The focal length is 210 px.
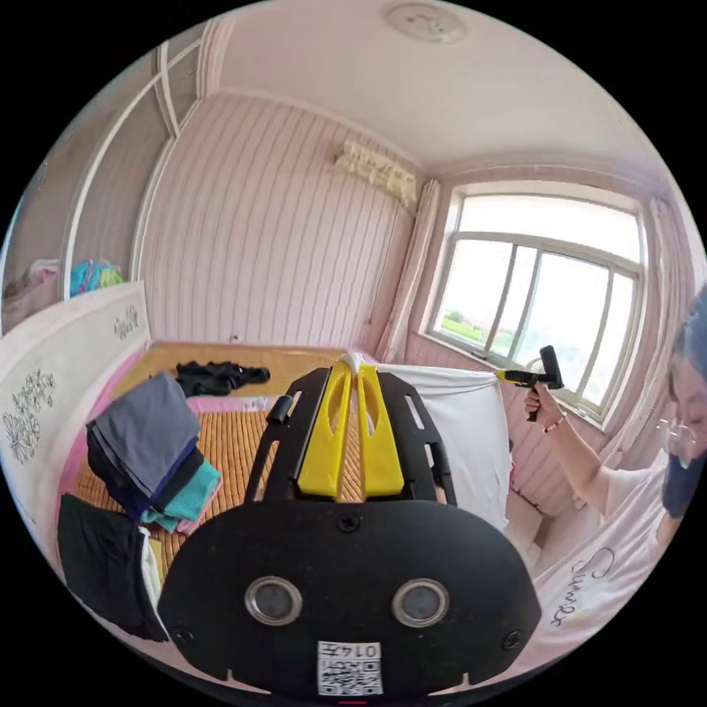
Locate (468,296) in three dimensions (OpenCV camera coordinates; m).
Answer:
(1.411, -0.787, 2.302)

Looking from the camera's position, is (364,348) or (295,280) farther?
(364,348)

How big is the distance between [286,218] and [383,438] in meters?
2.42

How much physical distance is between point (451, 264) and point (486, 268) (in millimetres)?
508

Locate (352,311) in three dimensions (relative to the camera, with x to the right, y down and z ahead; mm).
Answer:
(-39, -604, 2551)

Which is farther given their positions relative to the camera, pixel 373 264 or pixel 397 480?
pixel 373 264

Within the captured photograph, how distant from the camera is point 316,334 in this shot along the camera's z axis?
94.62 inches

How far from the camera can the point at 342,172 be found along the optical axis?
1.84 metres

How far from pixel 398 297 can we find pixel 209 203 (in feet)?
8.22

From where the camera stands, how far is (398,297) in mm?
2693

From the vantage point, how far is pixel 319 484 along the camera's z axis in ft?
0.20

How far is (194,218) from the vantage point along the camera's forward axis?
1350 mm

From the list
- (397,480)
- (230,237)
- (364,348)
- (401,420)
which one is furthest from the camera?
(364,348)

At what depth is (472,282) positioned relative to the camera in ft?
7.36

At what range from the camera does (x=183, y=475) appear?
44.9 cm

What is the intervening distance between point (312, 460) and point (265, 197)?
8.151ft

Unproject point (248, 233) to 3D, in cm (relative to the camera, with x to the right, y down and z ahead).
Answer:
(-107.1, -126.5, 169.1)

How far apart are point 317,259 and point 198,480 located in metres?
2.23

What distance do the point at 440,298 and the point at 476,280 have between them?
0.57m

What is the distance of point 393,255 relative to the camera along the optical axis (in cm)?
257.8

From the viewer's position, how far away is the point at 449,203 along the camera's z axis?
2.19 metres

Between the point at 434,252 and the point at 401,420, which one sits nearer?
the point at 401,420

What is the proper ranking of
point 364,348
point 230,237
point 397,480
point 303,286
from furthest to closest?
point 364,348, point 303,286, point 230,237, point 397,480
